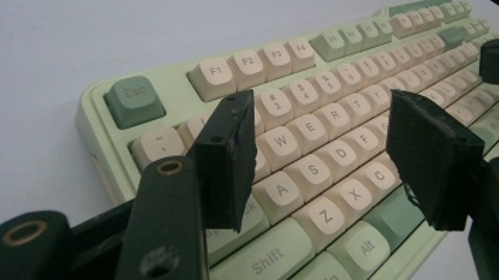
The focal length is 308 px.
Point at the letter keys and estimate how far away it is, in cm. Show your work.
Position in the image: (324, 167)
Edges: (300, 160), (321, 192)
Span in the image = √((321 - 300)² + (192 - 160)²) = 38 px
Physical span ≈ 1.7 cm
Distance from the camera = focal length × physical span / span in the image = 308 × 1.7 / 38 = 13.8 cm
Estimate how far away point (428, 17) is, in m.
0.267
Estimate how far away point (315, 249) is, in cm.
11.7
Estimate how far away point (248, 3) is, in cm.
26.8
